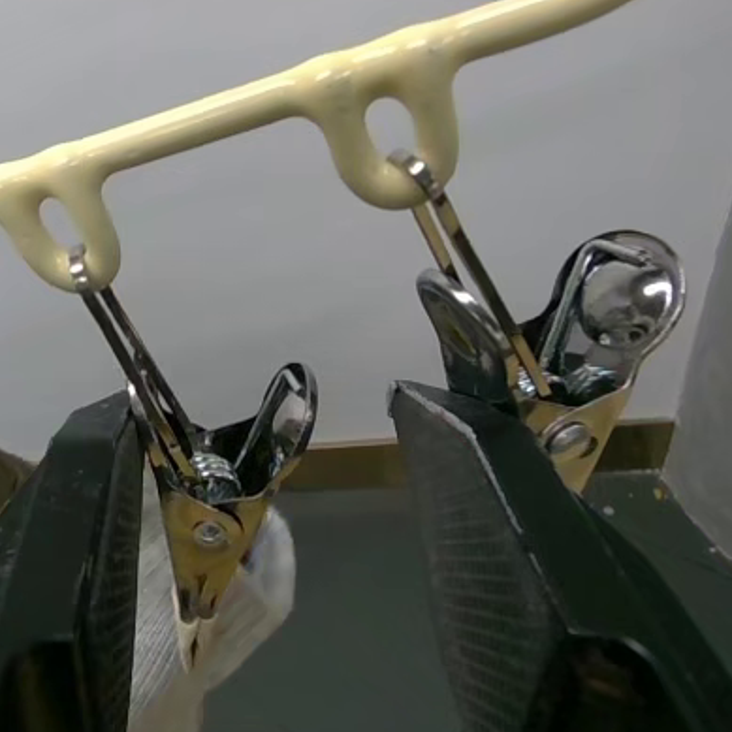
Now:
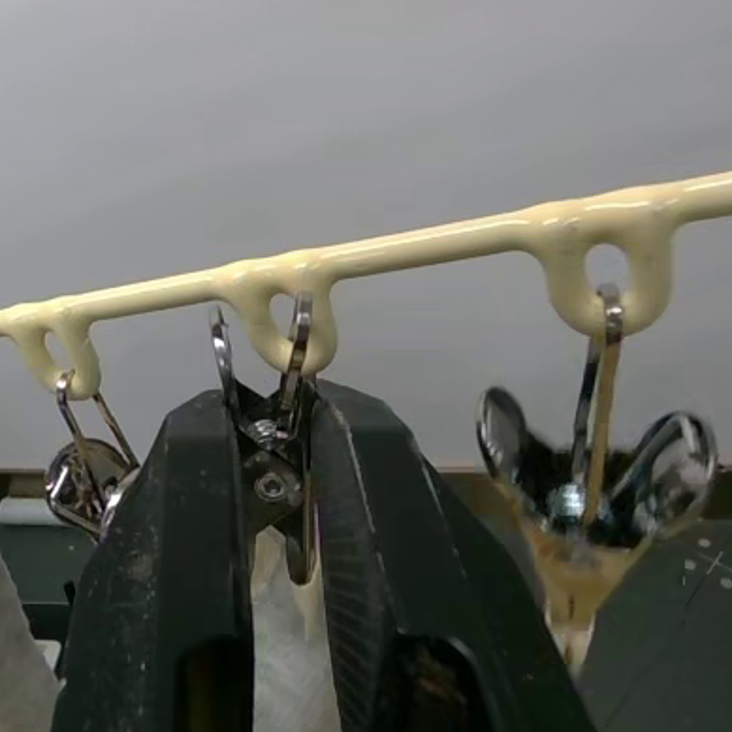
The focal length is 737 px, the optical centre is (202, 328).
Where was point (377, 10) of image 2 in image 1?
out of view
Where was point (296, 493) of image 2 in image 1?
on the gripper
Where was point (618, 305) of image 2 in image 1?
moved
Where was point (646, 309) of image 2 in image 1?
moved
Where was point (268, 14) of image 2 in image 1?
out of view
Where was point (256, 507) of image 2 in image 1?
on the gripper
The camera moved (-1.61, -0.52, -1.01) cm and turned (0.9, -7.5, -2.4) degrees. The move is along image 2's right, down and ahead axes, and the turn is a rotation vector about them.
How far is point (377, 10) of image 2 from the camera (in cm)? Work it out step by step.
Match in image 1: out of view, so can't triangulate
Depth by eye ≈ 67.3 cm
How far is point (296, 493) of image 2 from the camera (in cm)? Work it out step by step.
Match in image 1: it moves with the camera, so can't triangulate
Depth by eye ≈ 10.0 cm
